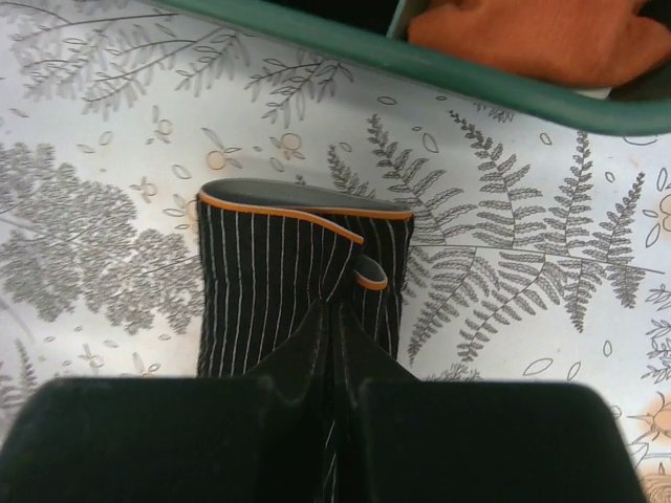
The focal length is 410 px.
What is the distance between pixel (535, 139) and pixel (525, 123), measured point to point (cm)?
0.7
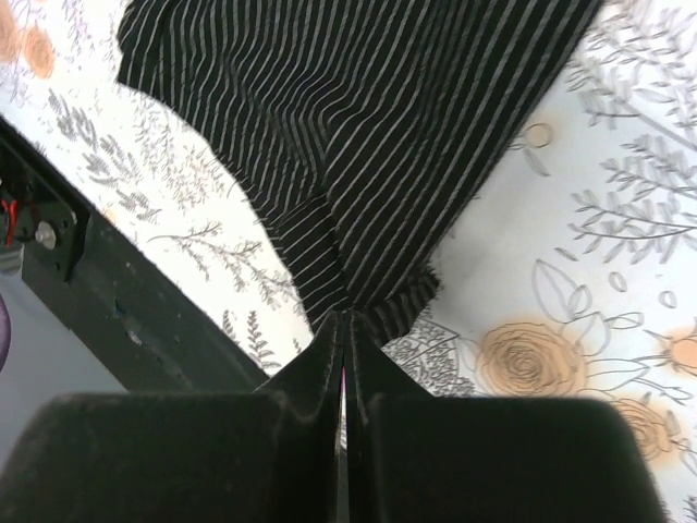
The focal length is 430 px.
What is the distance between pixel (661, 271) and pixel (679, 342), measured point to point (cm)?
2.6
